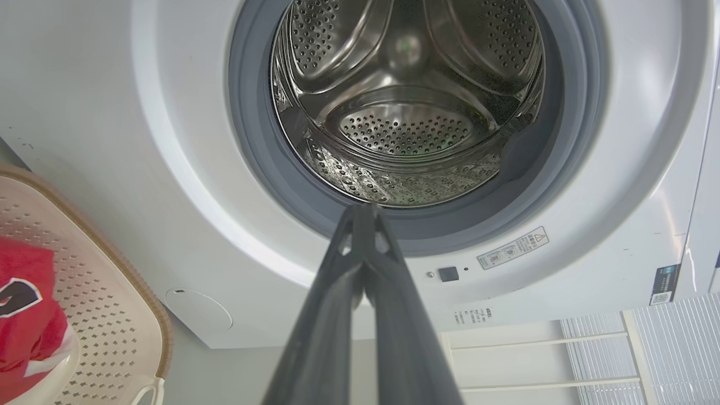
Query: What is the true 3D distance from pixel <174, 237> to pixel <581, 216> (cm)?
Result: ~48.6 cm.
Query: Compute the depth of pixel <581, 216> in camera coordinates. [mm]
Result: ~332 mm.
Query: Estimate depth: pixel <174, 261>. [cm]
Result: ~45.3 cm.
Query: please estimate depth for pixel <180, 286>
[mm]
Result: ~485 mm.
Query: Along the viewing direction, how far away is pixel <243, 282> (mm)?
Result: ~454 mm.
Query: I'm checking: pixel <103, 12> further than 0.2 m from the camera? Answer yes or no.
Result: Yes.
